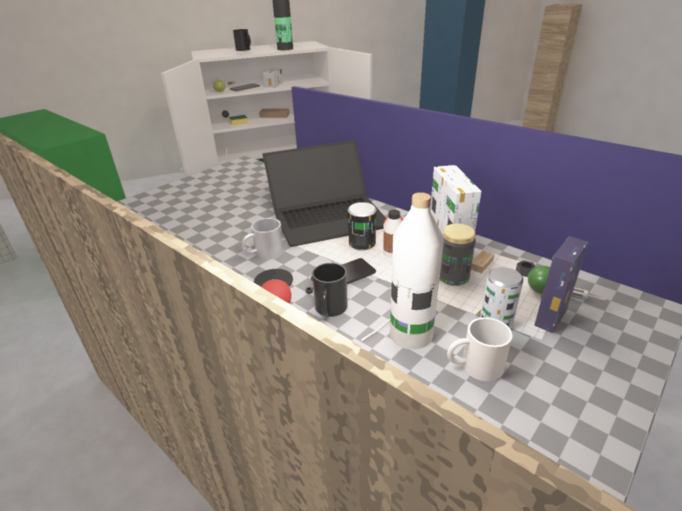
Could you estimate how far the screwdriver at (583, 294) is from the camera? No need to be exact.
97 centimetres.
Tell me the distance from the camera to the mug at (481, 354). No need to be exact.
77 centimetres.
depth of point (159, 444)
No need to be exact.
139 centimetres.
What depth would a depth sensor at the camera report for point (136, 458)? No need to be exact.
140 centimetres.
